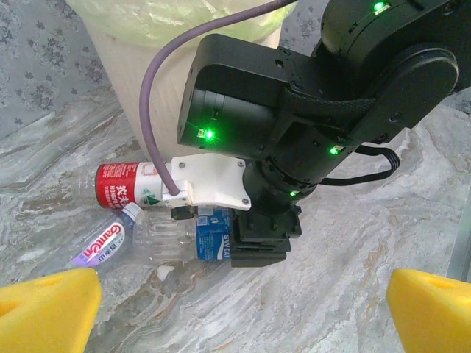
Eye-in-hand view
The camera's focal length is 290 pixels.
- In the camera view, which side of the red label at (115, 178), right or left, faces toward the gripper?
a. right
b. left
- a. right
- Seen from the camera, does reaching the red label at (115, 178) from its right put the hand between the blue label at (213, 224) and the red label at (115, 178)?
a. no
b. yes
- b. yes
